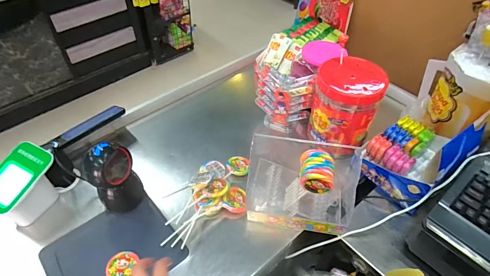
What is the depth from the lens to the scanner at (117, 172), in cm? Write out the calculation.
Opposite edges: (91, 147), (137, 206)
Real size parallel to the image plane ≈ 15.6 cm
Apparent size = sqrt((137 - 91)^2 + (206 - 147)^2) = 75 px
Focal length ≈ 310 px
Depth = focal length * real size / apparent size = 310 * 15.6 / 75 = 64.5 cm
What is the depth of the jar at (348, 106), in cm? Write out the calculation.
Opposite edges: (354, 56), (341, 144)
Real size parallel to the image plane ≈ 21.1 cm
Apparent size = sqrt((354 - 341)^2 + (144 - 56)^2) = 89 px
Depth = focal length * real size / apparent size = 310 * 21.1 / 89 = 73.5 cm
